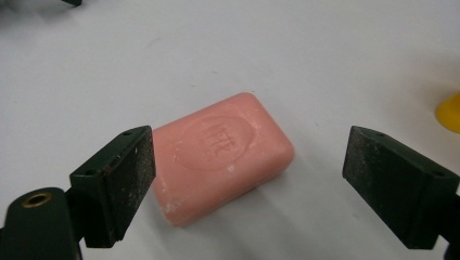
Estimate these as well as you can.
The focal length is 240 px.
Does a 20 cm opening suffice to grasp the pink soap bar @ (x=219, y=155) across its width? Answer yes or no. yes
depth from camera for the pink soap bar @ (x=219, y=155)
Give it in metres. 0.125 m from the camera.
